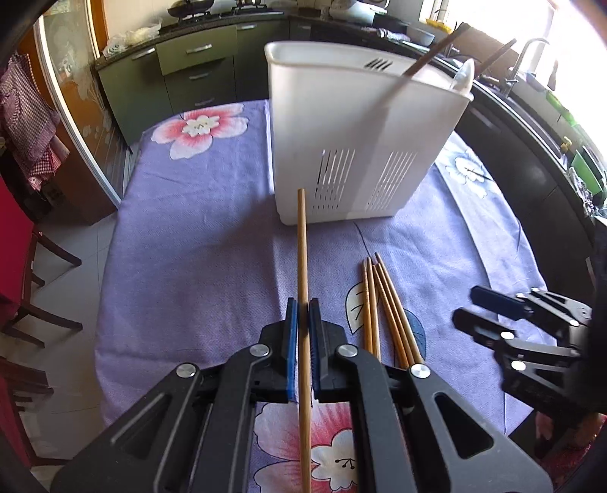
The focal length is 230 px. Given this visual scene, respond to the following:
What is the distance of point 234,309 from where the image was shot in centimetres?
18.6

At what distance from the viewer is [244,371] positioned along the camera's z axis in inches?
2.64

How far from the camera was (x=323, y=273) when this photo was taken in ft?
0.68

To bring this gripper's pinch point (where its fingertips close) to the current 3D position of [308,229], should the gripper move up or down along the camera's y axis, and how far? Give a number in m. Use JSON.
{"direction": "up", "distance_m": 0.053}

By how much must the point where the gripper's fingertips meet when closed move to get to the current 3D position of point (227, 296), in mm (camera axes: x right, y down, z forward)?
(-63, 7, 60)

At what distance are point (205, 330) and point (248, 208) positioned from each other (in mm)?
128

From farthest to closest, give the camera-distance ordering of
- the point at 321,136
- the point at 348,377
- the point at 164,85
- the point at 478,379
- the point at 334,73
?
the point at 164,85, the point at 478,379, the point at 321,136, the point at 334,73, the point at 348,377

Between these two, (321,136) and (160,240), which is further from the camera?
(160,240)

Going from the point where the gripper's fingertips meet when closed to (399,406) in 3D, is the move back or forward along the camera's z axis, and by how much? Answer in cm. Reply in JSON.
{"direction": "back", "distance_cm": 6.9}

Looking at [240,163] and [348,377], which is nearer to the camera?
[348,377]

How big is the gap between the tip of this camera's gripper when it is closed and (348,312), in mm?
75

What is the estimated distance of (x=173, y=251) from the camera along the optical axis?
0.20 metres

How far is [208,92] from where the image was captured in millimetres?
1226

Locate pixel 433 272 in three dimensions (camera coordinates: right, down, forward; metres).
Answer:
(0.136, 0.025, 0.213)

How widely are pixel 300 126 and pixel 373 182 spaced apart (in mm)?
85

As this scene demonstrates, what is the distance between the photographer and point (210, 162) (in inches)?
10.48

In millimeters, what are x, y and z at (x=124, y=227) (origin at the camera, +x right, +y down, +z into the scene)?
(-207, -24, 214)

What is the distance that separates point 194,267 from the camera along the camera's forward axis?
19.9 centimetres

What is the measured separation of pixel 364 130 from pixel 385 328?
15.8cm

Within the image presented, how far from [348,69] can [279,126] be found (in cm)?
5.4

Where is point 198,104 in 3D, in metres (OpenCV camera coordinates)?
(-0.714, -0.995, 1.280)

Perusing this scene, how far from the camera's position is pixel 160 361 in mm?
155

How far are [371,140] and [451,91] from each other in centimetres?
6.9

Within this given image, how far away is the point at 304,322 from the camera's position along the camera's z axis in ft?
0.37

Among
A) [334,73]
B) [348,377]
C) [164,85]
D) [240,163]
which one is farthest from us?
[164,85]

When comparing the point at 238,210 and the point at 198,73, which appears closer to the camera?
the point at 238,210

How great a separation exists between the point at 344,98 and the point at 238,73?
5.279 feet
